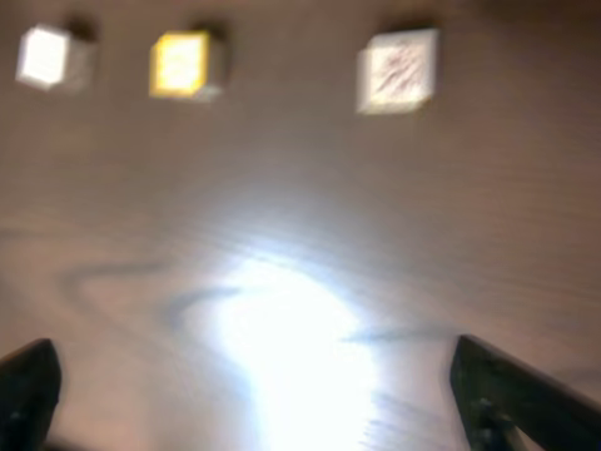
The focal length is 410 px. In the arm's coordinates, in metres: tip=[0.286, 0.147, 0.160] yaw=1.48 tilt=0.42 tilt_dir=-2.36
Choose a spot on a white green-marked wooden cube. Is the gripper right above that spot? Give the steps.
White green-marked wooden cube: pixel (56, 57)
Spot straight below the gripper: (335, 237)
Offset right in the picture: about -0.177 m
Offset up in the picture: about 0.111 m
Picture right, in the arm's axes = (cos(yaw), sin(yaw)) = (cos(1.48), sin(1.48)) = (0.091, 0.996)
Picture up, in the arm's axes = (-sin(yaw), cos(yaw)) = (-0.996, 0.091)
Move = offset right * picture right + offset up * picture up = -0.177 * (0.091, 0.996) + 0.111 * (-0.996, 0.091) = (-0.127, -0.166) m
New position = tip + move = (0.286, 0.147) + (-0.127, -0.166) = (0.159, -0.019) m
Length of the move = sqrt((-0.127)^2 + (-0.166)^2) = 0.209 m
Lined up (within 0.02 m)? 0.209 >= 0.02, so no
